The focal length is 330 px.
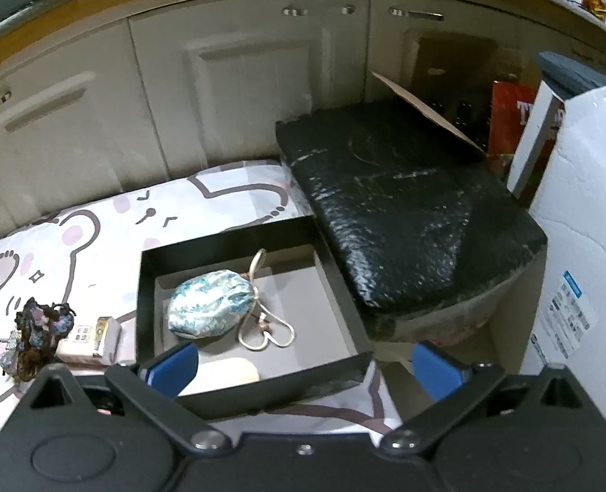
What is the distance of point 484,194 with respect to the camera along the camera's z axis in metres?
0.36

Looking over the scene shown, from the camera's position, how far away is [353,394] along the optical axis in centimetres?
29.5

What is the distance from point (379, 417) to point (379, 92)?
50.1 centimetres

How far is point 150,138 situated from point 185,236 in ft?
0.60

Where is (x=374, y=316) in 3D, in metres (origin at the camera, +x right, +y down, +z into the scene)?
(0.064, 0.062, 0.289)

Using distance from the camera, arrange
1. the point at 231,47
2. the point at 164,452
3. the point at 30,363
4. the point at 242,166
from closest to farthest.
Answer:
the point at 164,452
the point at 30,363
the point at 231,47
the point at 242,166

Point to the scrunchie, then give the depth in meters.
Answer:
(40,325), 0.269 meters

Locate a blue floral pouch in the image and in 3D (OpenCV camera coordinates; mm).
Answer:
(210, 299), at (-97, 55, 337)

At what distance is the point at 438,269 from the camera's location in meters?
0.30

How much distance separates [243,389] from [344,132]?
0.36 m

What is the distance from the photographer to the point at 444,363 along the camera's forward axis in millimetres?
97

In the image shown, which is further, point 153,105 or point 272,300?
point 153,105

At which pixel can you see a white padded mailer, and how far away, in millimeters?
[591,242], 237 millimeters

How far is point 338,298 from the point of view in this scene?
0.33 m

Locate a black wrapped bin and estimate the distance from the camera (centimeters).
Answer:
[408, 216], 34.2 centimeters

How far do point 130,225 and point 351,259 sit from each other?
1.151 ft

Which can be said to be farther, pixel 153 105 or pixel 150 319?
pixel 153 105

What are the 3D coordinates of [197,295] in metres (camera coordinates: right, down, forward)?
(-0.113, 0.053, 0.341)

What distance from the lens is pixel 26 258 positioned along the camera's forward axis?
42.6 cm

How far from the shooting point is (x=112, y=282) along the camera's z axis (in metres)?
0.39

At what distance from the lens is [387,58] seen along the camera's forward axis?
481 mm
